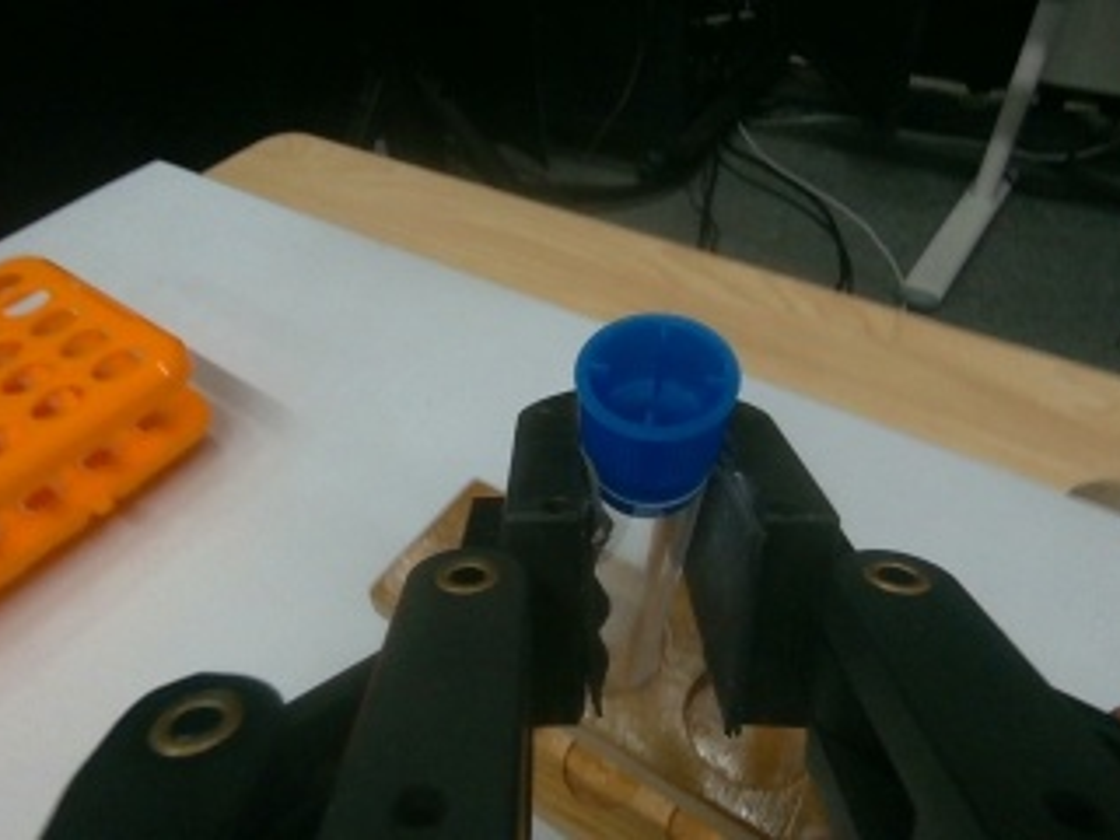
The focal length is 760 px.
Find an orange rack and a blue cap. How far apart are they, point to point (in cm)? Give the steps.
Orange rack: at (8, 400), depth ≈ 25.8 cm
Blue cap: at (659, 365), depth ≈ 8.2 cm
Offset across the image ≈ 19.9 cm
Depth offset = 25.8 - 8.2 = 17.6 cm
Total distance = sqrt(offset across the image^2 + depth offset^2) = sqrt(19.9^2 + 17.6^2) = 26.6 cm
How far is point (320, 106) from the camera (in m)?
1.415
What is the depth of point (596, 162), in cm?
154.6
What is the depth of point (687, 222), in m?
1.557
